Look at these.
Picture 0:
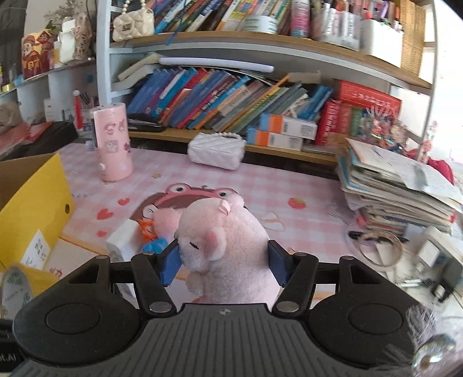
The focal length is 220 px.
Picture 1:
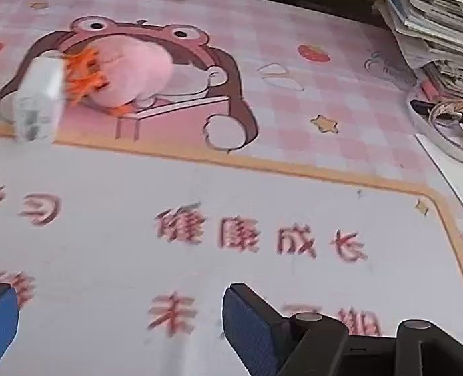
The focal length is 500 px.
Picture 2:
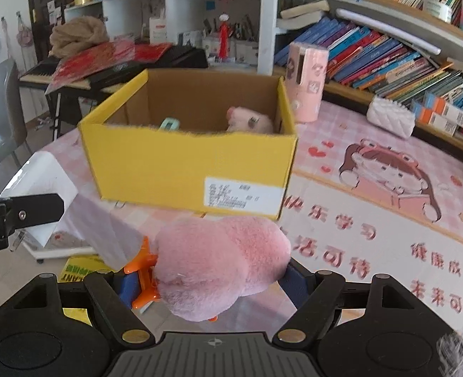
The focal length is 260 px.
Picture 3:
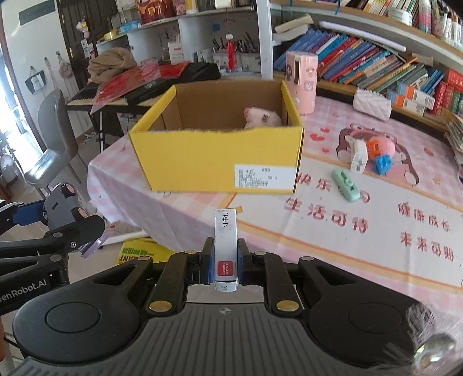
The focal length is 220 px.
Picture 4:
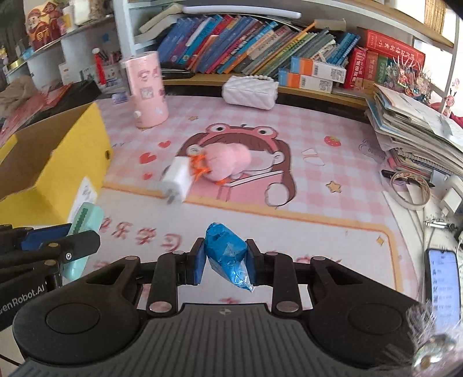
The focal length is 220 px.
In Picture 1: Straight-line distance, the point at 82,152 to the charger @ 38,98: 4.9 centimeters.
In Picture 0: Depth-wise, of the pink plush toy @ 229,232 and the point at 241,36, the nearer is the pink plush toy @ 229,232.
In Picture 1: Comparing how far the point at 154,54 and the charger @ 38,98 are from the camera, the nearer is the charger @ 38,98.
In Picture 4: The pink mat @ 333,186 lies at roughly 30.9 centimeters from the camera.
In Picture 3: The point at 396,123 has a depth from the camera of 49.1 centimeters.
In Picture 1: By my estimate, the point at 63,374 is 21.5 centimeters from the camera.
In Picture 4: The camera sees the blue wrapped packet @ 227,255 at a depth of 12.2 centimeters.
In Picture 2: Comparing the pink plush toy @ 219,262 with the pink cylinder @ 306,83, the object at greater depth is the pink cylinder.
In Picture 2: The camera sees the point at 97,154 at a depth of 28.2 centimeters.
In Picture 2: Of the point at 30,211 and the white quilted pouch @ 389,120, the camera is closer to the point at 30,211.
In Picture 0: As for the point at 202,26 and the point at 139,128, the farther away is the point at 139,128.
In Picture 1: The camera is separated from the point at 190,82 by 43.0 centimeters.
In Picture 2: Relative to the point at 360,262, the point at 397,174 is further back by 15.0 centimeters.
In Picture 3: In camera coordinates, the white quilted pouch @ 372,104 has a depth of 48.1 centimeters.
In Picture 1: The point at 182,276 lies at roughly 27.6 centimeters from the camera.
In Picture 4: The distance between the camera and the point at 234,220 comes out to 27.4 centimeters.
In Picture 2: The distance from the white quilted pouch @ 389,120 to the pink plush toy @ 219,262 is 61.8 centimeters.
